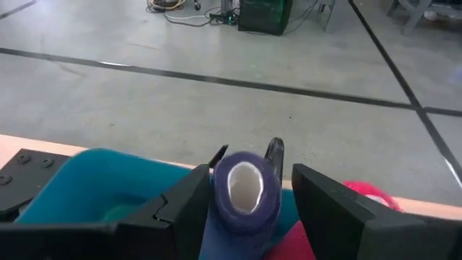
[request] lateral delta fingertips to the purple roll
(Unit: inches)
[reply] Relative to the jaws, the side-to-side position of the purple roll is 0.2 inches left.
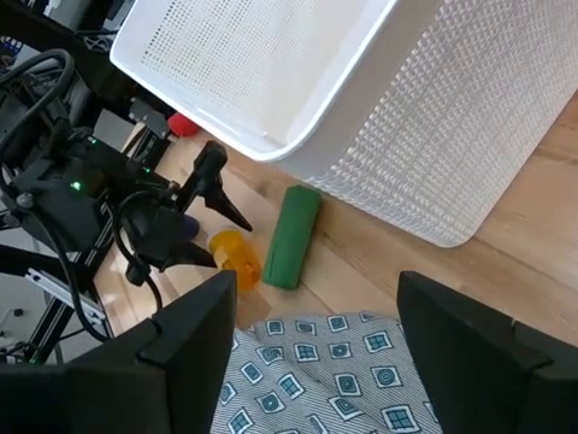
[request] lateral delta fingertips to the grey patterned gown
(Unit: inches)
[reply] Relative to the jaws, the side-to-side position of the grey patterned gown is 0.7 inches right.
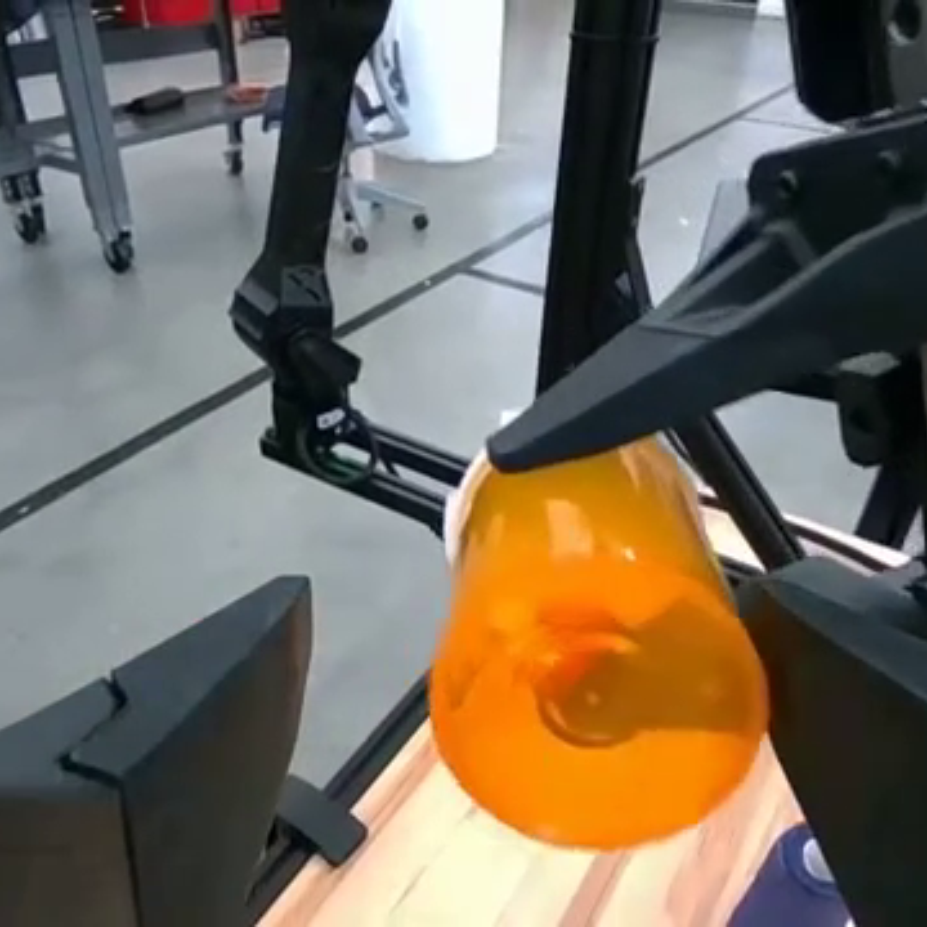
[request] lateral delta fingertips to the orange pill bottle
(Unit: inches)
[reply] Relative to the jaws, the side-to-side position of the orange pill bottle is 0.2 inches right.
